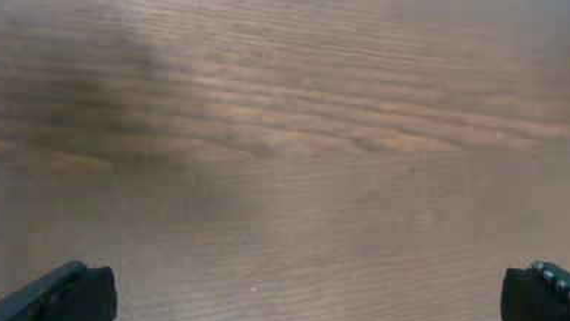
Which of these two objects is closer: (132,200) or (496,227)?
(132,200)

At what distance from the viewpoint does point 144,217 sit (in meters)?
0.283

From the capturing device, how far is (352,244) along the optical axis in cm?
32.7

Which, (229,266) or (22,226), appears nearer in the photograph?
(22,226)

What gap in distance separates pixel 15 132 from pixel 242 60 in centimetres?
15.1

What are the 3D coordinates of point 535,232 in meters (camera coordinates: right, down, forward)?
(0.211, 0.060, 0.393)

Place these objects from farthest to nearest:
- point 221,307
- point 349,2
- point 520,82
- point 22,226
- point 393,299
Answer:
point 520,82 > point 349,2 > point 393,299 > point 221,307 > point 22,226

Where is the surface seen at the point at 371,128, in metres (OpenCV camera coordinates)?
(0.068, -0.025, 0.369)

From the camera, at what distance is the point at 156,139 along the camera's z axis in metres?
0.302

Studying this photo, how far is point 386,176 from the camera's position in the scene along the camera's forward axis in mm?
357

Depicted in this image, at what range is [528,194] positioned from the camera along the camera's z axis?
1.336 ft

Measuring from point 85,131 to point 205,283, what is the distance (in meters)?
0.114

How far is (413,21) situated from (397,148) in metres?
0.141

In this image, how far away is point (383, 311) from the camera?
318mm

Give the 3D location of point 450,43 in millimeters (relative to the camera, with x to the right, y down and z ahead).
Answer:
(159, -113, 442)

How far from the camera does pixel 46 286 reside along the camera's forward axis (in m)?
0.084

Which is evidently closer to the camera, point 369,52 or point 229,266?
point 229,266

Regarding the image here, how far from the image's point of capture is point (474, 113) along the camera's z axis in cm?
41.7

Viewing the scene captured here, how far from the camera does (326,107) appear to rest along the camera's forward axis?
359 millimetres

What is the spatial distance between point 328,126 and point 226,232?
0.112 metres

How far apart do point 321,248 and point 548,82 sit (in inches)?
13.00

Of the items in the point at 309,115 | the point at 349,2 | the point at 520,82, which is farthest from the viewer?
the point at 520,82

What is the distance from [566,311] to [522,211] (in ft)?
1.158
